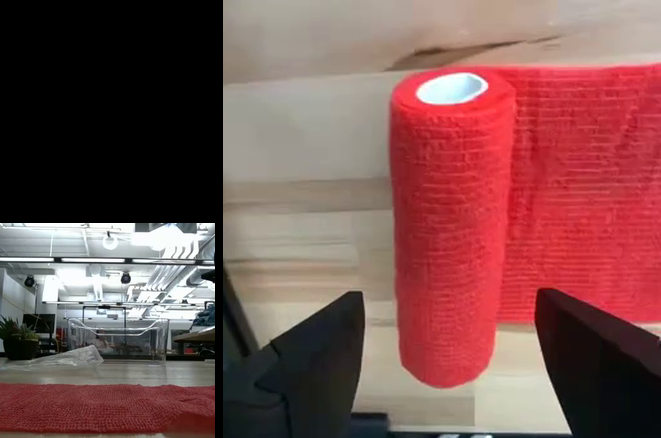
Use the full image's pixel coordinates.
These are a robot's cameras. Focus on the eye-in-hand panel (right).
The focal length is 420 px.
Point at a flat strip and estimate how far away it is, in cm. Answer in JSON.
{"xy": [646, 194], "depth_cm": 14.2}
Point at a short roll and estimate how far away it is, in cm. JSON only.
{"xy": [445, 220], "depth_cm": 10.7}
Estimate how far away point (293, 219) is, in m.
0.161
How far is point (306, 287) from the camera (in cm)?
18.1
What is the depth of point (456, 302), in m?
0.121
